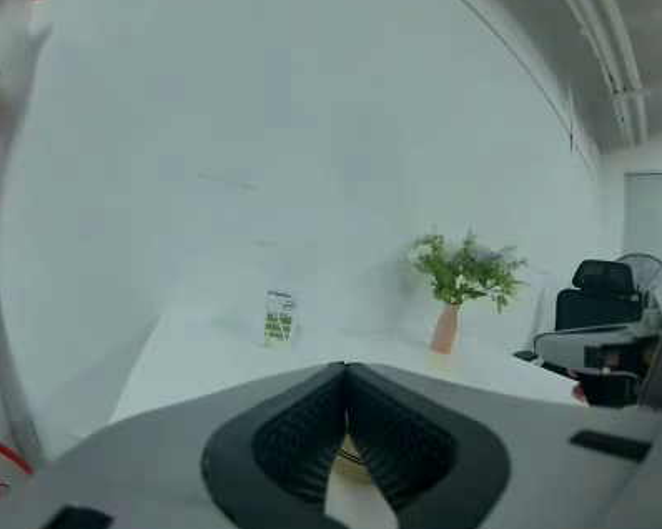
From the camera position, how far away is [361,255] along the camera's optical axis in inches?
25.28

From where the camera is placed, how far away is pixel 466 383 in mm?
455

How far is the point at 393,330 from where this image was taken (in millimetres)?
731

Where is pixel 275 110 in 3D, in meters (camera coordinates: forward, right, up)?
(0.491, -0.128, 0.339)

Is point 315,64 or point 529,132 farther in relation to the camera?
point 529,132

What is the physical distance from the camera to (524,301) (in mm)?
1119

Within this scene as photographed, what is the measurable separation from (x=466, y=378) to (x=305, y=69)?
796mm

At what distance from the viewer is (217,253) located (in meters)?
0.499

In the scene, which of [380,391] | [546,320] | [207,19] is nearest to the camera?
[380,391]

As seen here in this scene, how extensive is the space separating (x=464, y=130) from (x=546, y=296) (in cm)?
122.3

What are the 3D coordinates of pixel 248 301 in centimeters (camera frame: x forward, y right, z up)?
(54.3, -18.1, -8.4)

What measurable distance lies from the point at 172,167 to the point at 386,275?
1.900ft

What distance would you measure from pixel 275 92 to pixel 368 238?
0.422m

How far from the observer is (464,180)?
2.531ft

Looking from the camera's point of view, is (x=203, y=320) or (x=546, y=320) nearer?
(x=203, y=320)

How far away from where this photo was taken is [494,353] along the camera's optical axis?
2.156ft

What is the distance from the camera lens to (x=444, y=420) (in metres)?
0.064
